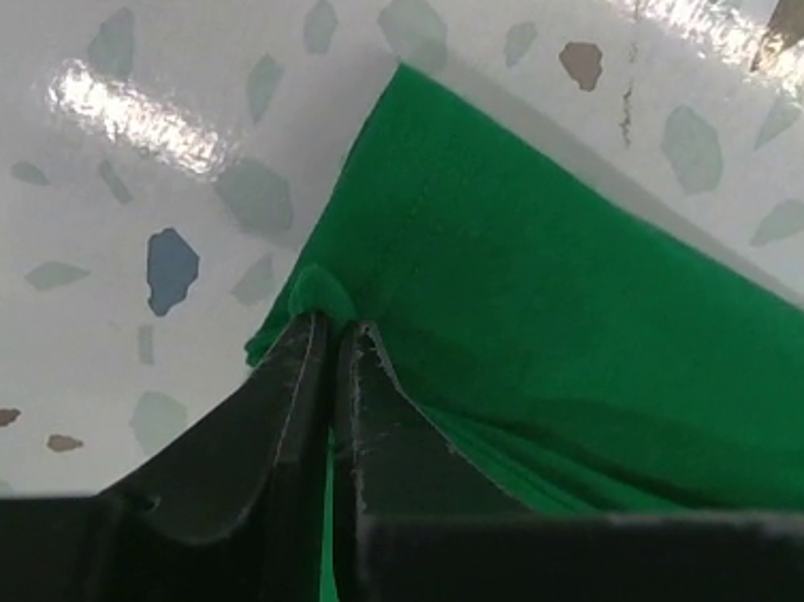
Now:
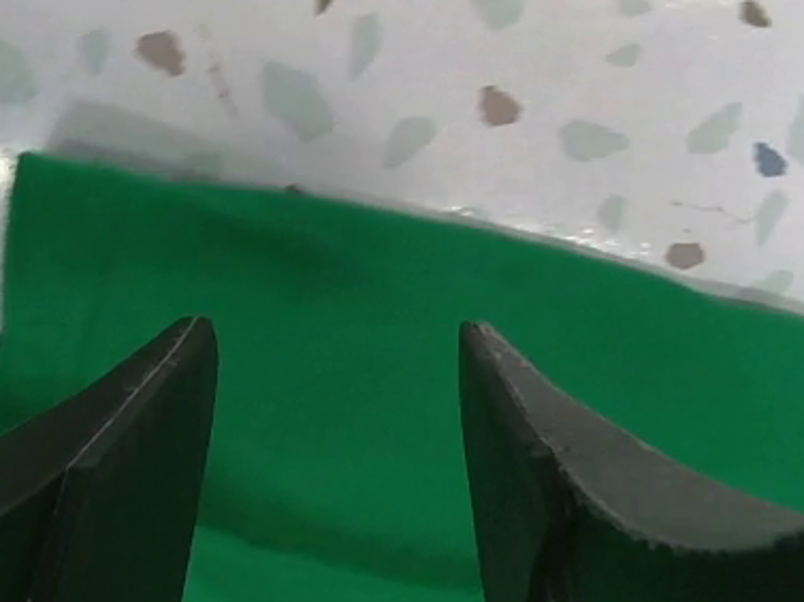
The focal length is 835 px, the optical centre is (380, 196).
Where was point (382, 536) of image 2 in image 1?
out of view
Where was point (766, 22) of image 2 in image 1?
out of view
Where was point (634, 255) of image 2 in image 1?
out of view
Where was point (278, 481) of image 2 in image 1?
hidden
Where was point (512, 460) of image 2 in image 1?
on the gripper
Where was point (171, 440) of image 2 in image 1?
on the gripper
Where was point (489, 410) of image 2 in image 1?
on the gripper
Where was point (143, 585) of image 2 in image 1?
on the gripper
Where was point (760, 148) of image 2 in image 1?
out of view
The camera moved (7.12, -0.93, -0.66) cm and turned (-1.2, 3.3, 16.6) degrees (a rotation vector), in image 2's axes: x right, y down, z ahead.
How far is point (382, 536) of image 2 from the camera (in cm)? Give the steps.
In image 1: out of view, so can't triangulate
Depth ~ 22.9 cm
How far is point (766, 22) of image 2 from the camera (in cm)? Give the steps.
In image 1: out of view, so can't triangulate
Depth ~ 20.0 cm
